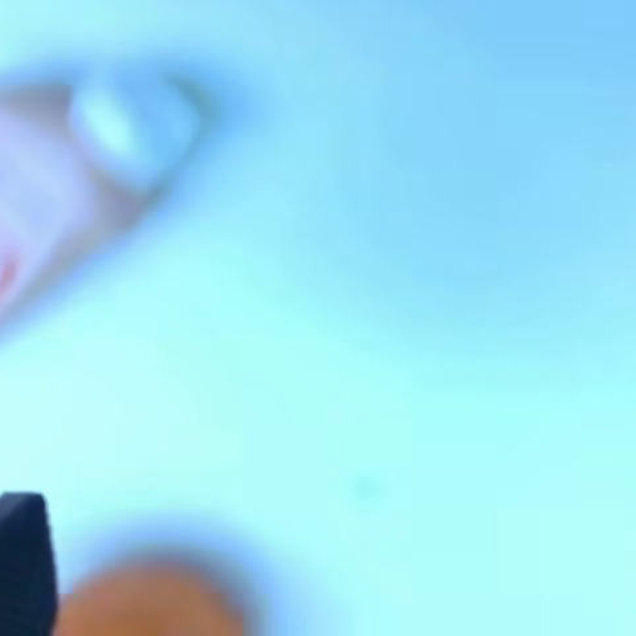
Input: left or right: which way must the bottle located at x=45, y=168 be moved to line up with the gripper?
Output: right
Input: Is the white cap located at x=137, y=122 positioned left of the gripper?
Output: Yes.
